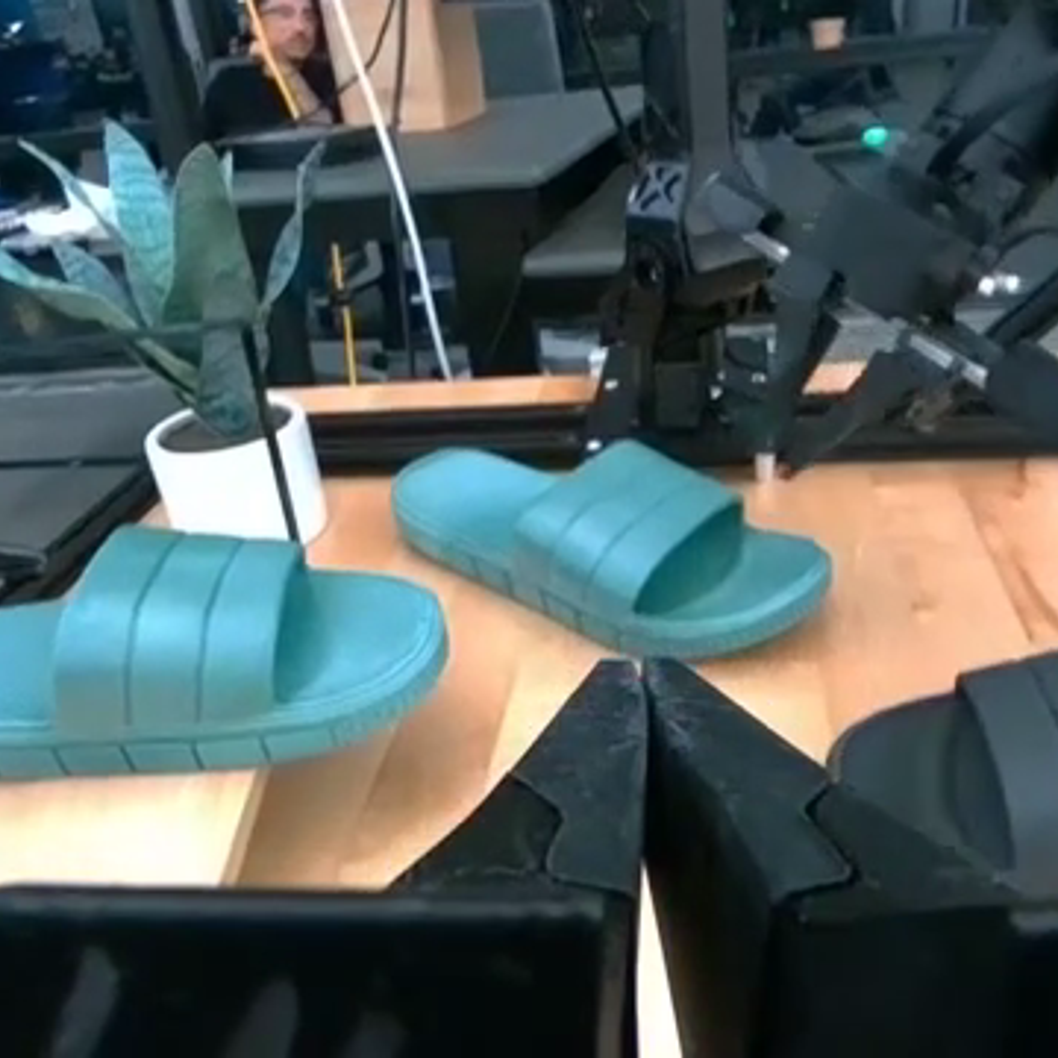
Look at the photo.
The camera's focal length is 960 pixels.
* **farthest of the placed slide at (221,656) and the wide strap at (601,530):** the wide strap
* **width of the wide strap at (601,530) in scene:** 10 centimetres
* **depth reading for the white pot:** 55 centimetres
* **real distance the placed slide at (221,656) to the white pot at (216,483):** 25 centimetres
